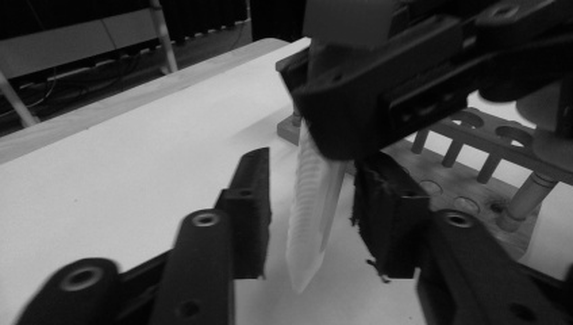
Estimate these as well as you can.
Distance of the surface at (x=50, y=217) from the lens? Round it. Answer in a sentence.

Its depth is about 25 centimeters.

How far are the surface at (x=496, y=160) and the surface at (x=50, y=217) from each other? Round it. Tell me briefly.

Close to 38 centimeters.

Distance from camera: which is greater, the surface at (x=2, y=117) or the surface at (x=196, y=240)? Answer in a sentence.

The surface at (x=2, y=117) lies farther out.

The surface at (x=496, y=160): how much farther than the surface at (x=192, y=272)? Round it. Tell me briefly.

Just about 17 centimeters.

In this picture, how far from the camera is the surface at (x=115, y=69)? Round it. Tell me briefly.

Somewhere near 186 centimeters.

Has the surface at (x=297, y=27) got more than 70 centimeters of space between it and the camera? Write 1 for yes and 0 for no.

1

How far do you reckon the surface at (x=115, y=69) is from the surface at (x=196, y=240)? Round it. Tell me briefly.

About 217 centimeters apart.

